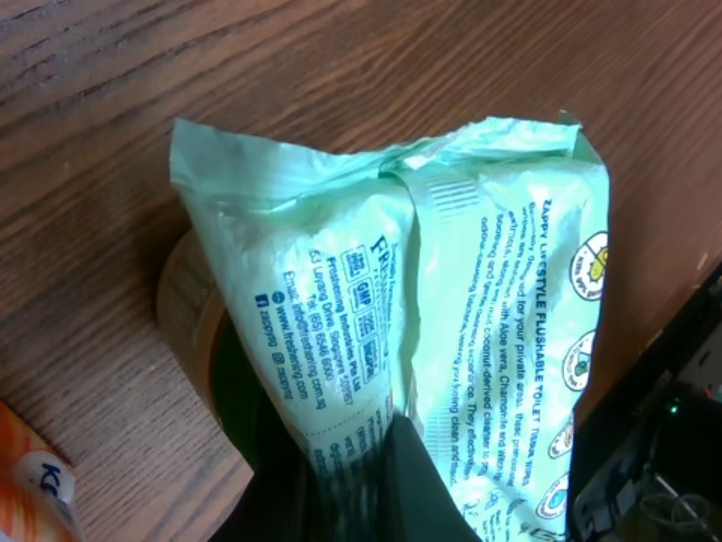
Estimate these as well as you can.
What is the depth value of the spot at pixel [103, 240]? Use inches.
Relative to the camera, the spot at pixel [103, 240] sits at a depth of 5.8 inches.

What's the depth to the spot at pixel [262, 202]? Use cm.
From where the picture was taken, the spot at pixel [262, 202] is about 6.7 centimeters away.

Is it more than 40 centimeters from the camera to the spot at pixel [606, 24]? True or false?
False

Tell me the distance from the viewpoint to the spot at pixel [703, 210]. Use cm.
In this image, the depth of the spot at pixel [703, 210] is roughly 37.6 centimeters.

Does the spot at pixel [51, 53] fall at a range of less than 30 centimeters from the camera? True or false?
True

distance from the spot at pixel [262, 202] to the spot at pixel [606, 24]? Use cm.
A string stretched from the spot at pixel [262, 202] to the spot at pixel [606, 24] would measure 26.2 centimeters.

